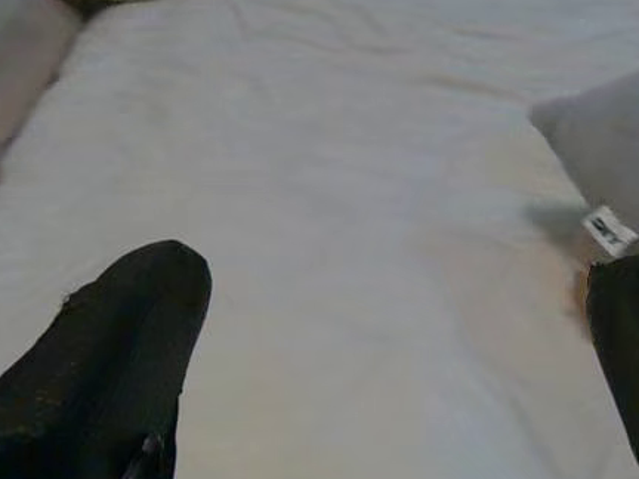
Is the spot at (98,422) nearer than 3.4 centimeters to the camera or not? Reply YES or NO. NO
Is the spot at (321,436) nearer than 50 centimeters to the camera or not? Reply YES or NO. YES
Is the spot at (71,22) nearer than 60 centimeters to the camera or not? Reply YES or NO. NO
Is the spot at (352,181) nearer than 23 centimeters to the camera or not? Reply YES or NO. NO
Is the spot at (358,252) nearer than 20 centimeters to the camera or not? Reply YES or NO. NO
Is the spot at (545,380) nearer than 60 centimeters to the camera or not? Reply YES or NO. YES
